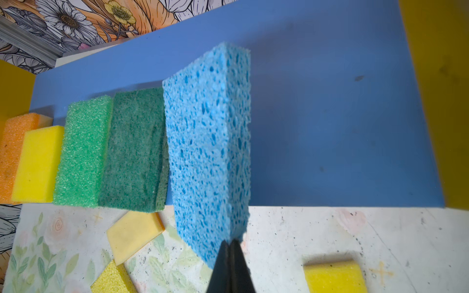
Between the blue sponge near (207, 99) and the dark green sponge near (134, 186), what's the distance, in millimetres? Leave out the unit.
118
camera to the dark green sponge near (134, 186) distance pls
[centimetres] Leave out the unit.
15.5
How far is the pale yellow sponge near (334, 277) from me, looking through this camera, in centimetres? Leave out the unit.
21.6
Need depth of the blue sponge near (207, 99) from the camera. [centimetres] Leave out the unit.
8.6
